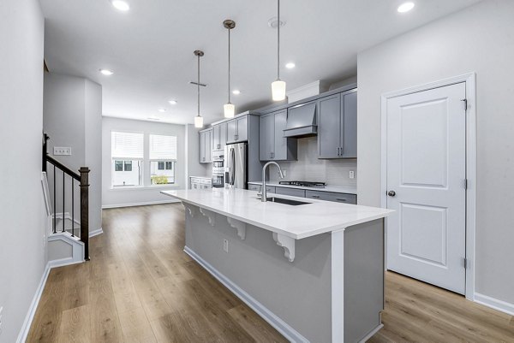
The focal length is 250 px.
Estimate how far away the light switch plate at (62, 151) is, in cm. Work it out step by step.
Endpoints: (53, 151), (71, 151)
Actual size ~ 29.5 cm
Size in pixels = 71 - 53 = 18 px
Distance from the camera = focal length * actual size / size in pixels = 250 * 29.5 / 18 = 409.7 cm
